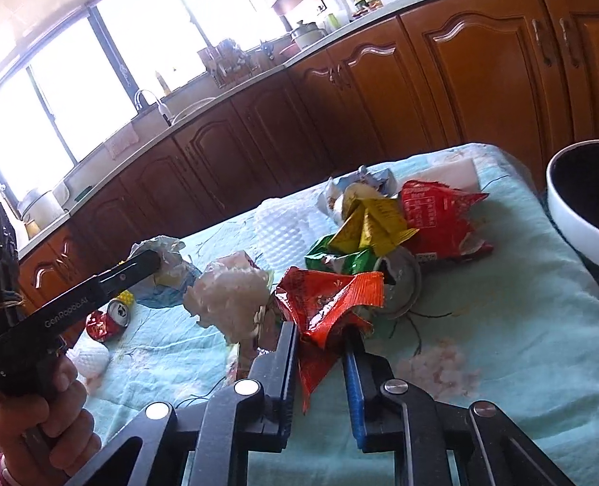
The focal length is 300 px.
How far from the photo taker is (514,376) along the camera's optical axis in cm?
11.7

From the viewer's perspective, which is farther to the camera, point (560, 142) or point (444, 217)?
point (560, 142)

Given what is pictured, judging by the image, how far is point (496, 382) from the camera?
0.121 m

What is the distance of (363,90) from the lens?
0.982 metres

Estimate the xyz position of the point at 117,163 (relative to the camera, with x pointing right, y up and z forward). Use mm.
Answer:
(-1105, 487, 1512)

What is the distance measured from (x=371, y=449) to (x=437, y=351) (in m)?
0.121

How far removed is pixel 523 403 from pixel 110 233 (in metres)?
1.593

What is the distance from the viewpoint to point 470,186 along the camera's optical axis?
213mm

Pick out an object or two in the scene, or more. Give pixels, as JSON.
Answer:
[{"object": "crumpled orange-red snack wrapper", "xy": [328, 304]}]

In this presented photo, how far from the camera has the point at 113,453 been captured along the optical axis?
1.83 inches

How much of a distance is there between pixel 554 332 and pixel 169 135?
146.5 centimetres

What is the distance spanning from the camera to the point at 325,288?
13.0cm

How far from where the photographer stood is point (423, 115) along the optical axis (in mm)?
821

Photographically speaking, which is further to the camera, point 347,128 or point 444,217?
point 347,128

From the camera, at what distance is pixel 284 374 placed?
0.268 feet

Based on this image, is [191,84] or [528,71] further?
[191,84]

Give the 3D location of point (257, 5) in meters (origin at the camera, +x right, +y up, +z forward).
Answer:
(-0.305, 1.589, 1.496)

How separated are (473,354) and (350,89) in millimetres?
1120
